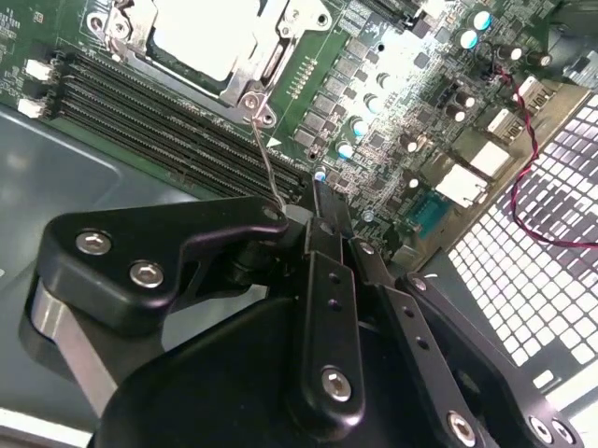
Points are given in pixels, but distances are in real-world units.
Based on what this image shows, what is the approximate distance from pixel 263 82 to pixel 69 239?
5.75 inches

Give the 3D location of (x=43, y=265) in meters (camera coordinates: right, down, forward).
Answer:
(-0.047, 0.008, 0.067)

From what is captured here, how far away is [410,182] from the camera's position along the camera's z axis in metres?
0.21

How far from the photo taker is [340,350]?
0.07 m

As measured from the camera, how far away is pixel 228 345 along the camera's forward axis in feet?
0.23

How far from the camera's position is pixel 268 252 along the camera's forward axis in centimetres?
11.0

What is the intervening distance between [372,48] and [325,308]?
15.6 centimetres

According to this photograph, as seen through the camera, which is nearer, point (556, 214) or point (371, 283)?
point (371, 283)

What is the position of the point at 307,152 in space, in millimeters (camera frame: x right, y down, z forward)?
(6, -40, 214)

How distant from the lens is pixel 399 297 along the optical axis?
0.10 m

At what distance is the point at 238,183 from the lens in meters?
0.22

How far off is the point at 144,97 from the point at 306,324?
17.2 centimetres

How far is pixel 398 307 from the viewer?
0.09 meters

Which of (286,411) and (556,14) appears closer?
(286,411)

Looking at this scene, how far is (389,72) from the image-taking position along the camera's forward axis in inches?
7.60

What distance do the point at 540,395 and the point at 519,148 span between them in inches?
5.39

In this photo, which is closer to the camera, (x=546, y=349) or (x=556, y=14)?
(x=546, y=349)

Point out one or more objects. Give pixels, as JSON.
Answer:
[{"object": "thin wire socket lever", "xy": [266, 161]}]
